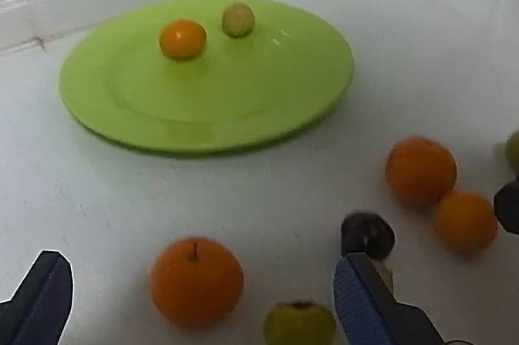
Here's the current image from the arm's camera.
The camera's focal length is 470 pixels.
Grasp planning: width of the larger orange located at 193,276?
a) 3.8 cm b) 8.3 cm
a
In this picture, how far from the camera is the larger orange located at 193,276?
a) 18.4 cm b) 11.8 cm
a
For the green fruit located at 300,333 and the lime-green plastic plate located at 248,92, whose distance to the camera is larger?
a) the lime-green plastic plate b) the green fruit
a
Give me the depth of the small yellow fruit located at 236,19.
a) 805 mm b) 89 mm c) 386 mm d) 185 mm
c
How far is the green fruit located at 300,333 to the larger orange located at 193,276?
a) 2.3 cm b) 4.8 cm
b
